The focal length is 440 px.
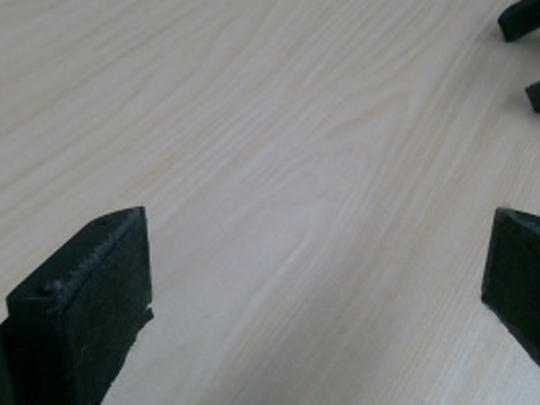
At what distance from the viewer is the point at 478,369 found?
18.5cm

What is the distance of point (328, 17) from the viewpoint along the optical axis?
1.070 ft

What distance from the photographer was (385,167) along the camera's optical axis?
0.807ft

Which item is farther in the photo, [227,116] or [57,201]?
[227,116]

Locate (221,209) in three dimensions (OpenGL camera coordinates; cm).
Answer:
(-2.5, -0.4, -22.7)

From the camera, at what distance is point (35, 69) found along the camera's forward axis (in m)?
0.284

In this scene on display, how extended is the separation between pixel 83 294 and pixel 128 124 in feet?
0.673

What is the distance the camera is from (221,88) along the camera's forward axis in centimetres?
27.9

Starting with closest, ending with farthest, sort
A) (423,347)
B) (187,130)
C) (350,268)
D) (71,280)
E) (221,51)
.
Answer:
1. (71,280)
2. (423,347)
3. (350,268)
4. (187,130)
5. (221,51)

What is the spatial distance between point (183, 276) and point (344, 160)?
0.109 metres

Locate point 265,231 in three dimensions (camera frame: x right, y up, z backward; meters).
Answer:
(-0.002, -0.015, -0.220)

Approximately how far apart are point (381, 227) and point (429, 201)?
0.109 feet

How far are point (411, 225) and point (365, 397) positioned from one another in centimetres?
8.9

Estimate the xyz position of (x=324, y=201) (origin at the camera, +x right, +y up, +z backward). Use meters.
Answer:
(0.029, 0.001, -0.232)

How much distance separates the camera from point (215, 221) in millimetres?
223

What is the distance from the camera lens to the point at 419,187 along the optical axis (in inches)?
9.40

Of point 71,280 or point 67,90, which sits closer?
point 71,280

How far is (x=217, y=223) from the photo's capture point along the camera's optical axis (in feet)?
0.729

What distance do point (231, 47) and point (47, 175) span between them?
14.6cm

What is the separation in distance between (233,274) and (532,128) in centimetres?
20.5

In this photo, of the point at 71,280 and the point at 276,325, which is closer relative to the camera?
the point at 71,280

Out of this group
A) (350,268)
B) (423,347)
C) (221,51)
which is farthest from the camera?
(221,51)

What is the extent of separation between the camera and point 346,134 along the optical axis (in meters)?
0.259
